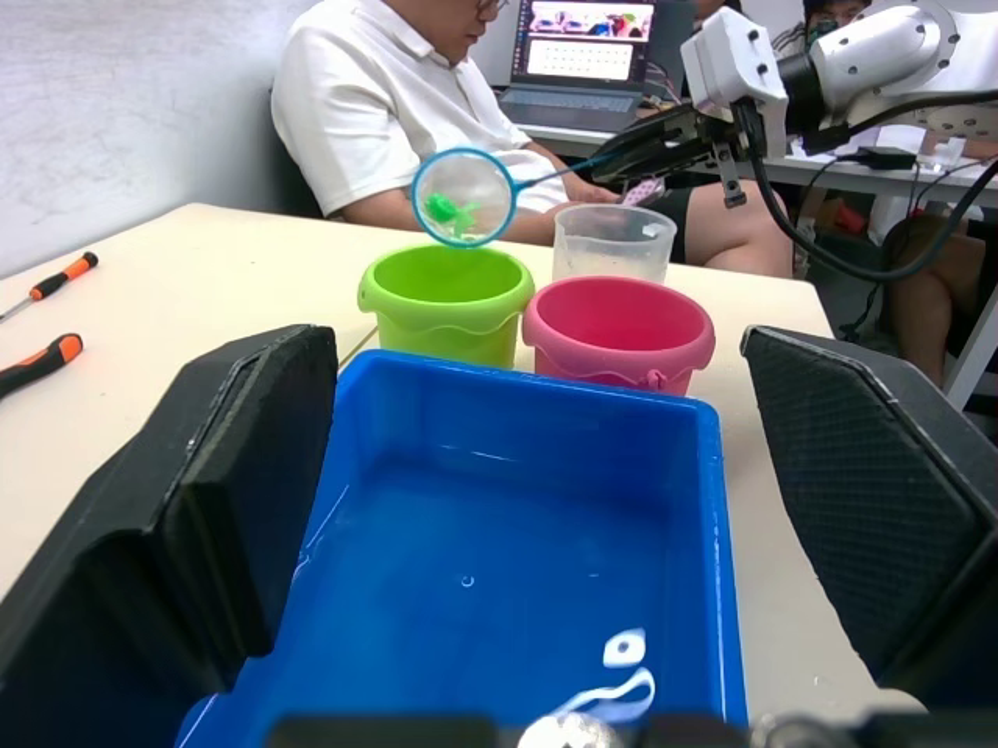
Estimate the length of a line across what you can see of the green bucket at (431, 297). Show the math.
Real size ≈ 10.2 cm
Edges: (361, 286), (521, 312)
Apparent size = √((521 − 361)² + (312 − 286)²) = 162 px
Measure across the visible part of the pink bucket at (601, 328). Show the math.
Real size ≈ 10.9 cm
Edges: (523, 317), (713, 345)
Apparent size = √((713 − 523)² + (345 − 317)²) = 192 px
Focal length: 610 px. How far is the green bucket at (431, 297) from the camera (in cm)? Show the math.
Distance = focal length × real size ÷ apparent size = 610 × 10.2 ÷ 162 = 38.4 cm
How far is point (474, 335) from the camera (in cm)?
36.7
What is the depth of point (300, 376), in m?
0.080
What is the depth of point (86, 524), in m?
0.055
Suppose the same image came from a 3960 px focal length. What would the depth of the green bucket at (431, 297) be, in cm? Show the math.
Distance = focal length × real size ÷ apparent size = 3960 × 10.2 ÷ 162 = 249.3 cm
